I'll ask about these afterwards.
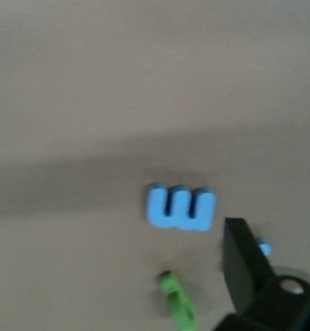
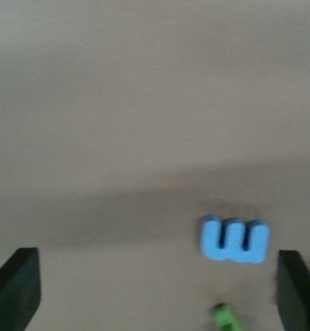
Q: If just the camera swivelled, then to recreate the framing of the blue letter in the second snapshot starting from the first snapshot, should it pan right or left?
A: left
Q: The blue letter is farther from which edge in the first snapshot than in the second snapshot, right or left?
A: right
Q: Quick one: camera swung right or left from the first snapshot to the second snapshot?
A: left
